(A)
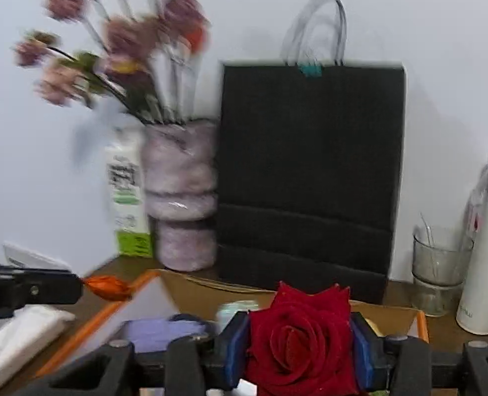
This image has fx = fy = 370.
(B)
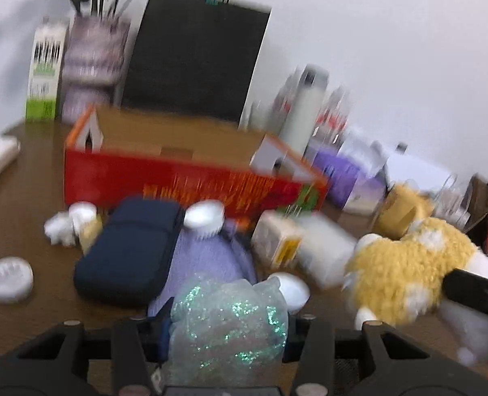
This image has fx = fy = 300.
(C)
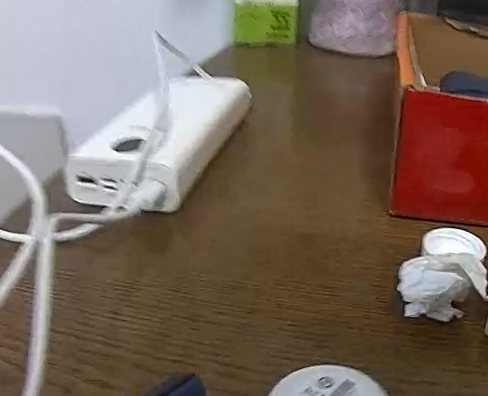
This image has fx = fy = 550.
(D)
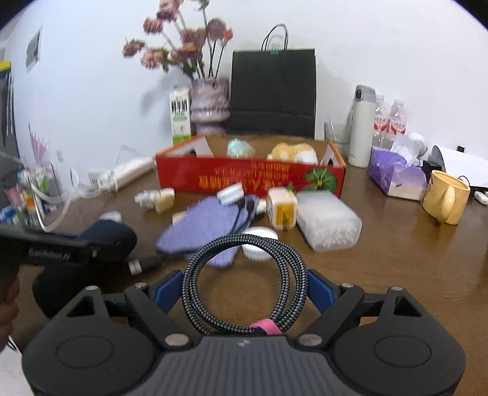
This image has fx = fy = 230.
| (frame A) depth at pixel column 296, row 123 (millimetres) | 453 |
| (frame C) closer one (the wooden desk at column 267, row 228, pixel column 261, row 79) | wooden desk at column 267, row 228 |
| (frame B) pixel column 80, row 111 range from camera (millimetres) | 545 |
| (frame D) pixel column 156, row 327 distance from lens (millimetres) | 60 |
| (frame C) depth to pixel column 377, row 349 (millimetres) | 196 |
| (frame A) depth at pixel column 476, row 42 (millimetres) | 404 |
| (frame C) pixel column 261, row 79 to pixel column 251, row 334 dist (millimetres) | 326 |
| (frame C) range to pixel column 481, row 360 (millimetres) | 186 |
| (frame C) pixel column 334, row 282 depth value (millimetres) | 234 |
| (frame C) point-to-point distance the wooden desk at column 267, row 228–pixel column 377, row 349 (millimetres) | 96 |
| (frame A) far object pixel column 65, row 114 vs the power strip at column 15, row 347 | pixel column 65, row 114 |
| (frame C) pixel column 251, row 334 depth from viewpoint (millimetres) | 208 |
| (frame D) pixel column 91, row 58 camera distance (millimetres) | 741 |
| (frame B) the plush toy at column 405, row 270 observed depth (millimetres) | 164 |
